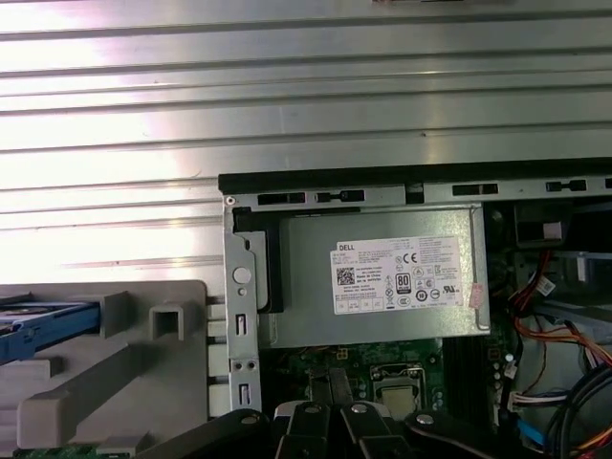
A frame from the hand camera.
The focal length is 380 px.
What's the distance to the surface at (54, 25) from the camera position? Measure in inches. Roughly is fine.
Approx. 15 inches.
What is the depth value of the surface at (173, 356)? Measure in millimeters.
Approx. 369 millimeters.
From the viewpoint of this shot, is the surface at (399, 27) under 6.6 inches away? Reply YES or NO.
NO.
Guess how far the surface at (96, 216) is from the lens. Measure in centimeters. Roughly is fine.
Approx. 38 centimeters.
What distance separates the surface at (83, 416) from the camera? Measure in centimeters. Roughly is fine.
Approx. 26 centimeters.
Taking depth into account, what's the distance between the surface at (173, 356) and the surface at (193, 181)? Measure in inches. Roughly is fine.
Approx. 7 inches.
